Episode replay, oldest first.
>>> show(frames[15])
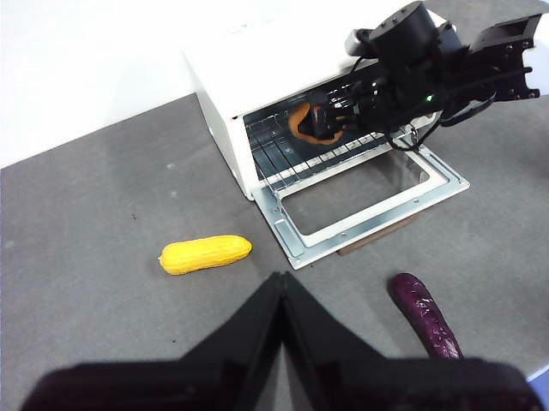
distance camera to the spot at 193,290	0.575 meters.
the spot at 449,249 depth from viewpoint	0.563 meters.
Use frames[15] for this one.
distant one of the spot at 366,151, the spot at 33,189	The spot at 33,189.
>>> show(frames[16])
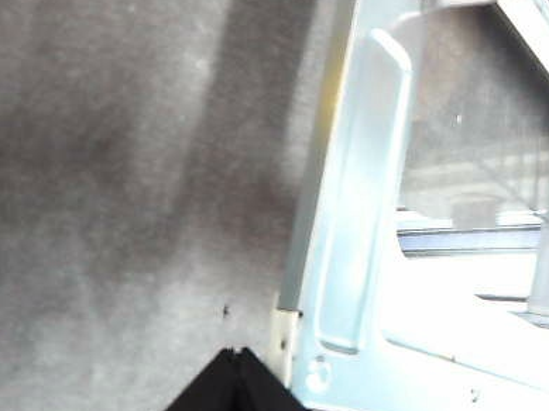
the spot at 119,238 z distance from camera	0.157 meters.
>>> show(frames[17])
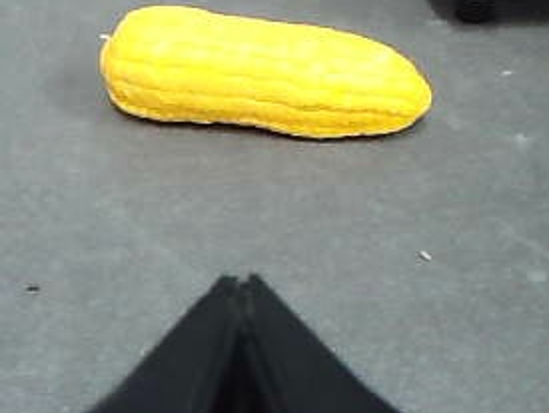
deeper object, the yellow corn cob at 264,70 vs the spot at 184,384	The yellow corn cob at 264,70.
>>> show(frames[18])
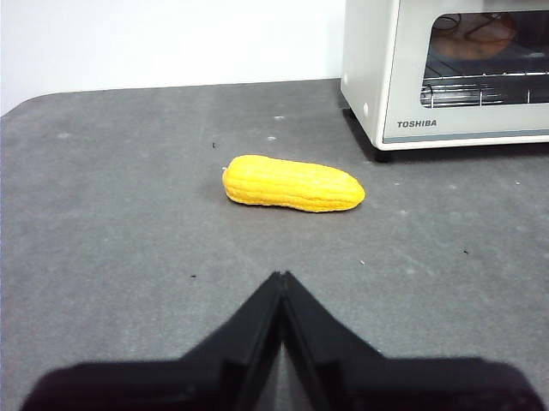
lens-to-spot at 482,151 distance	0.460 meters.
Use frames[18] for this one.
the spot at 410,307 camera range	0.269 meters.
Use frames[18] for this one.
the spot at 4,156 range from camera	0.489 meters.
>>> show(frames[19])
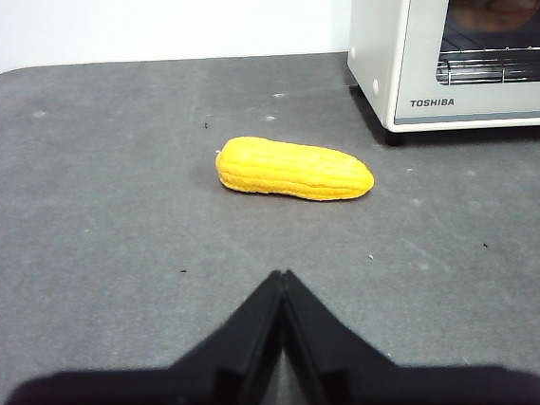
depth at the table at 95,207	0.371 meters.
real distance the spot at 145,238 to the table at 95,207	0.069 meters.
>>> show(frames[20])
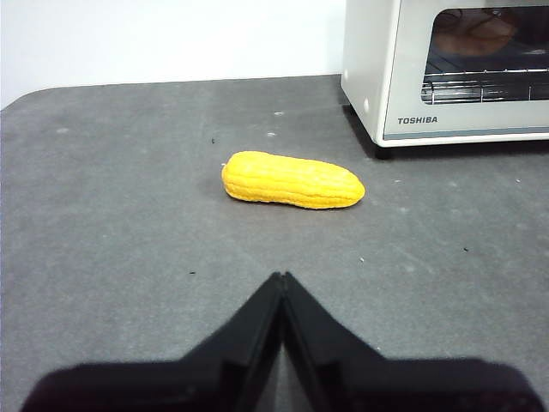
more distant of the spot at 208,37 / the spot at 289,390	The spot at 208,37.
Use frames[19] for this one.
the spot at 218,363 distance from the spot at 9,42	0.780 meters.
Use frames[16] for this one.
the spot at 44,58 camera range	0.142 meters.
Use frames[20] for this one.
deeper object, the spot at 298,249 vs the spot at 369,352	The spot at 298,249.
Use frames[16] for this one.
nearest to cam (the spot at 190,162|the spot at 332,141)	The spot at 332,141.
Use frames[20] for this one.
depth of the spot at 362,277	0.290 meters.
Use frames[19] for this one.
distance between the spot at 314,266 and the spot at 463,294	0.097 meters.
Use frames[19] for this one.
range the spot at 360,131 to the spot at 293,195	0.148 meters.
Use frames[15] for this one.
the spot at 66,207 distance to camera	0.707 meters.
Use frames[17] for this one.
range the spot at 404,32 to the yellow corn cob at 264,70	0.115 meters.
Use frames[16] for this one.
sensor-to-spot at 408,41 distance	0.157 meters.
